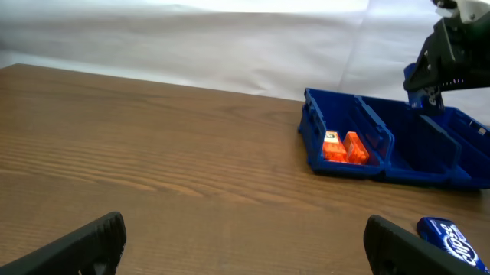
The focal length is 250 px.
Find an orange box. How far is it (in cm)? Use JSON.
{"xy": [357, 155], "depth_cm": 36.9}
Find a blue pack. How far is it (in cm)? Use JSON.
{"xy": [438, 230], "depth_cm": 28.4}
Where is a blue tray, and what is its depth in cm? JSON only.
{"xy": [429, 151], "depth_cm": 38.9}
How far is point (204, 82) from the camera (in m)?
0.592
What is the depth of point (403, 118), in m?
0.453
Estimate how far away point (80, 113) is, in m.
0.450
